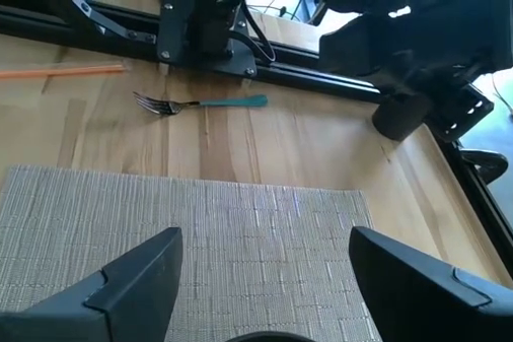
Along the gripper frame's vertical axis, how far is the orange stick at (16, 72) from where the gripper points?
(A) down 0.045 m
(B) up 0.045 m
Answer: B
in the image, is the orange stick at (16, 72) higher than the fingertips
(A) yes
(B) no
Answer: A
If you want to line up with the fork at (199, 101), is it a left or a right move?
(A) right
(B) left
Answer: B
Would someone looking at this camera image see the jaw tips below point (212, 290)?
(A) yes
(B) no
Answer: B
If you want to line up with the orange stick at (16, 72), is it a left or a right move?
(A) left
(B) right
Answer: A
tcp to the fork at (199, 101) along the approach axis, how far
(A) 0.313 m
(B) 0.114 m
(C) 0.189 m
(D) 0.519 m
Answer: A
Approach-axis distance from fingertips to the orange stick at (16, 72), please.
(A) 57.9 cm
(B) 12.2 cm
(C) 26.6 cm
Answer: C
